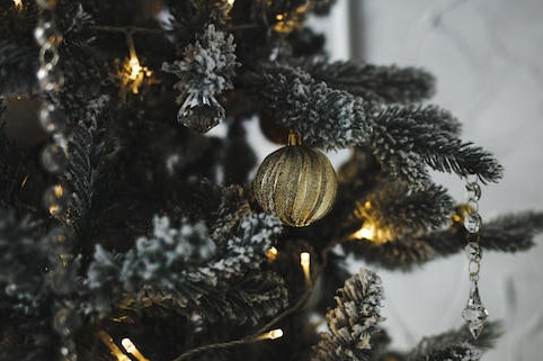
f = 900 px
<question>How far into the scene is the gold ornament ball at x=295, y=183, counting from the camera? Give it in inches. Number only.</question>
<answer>24.9</answer>
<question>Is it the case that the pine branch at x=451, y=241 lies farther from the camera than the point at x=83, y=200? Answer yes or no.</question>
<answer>Yes</answer>
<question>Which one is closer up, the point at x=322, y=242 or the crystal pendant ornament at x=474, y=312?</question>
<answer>crystal pendant ornament at x=474, y=312</answer>
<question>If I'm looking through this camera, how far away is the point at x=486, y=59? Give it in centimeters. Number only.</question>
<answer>98.4</answer>
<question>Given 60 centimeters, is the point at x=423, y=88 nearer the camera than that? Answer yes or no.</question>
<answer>No</answer>
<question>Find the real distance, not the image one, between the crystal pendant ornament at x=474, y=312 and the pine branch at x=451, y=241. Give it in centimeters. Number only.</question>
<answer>11.5</answer>
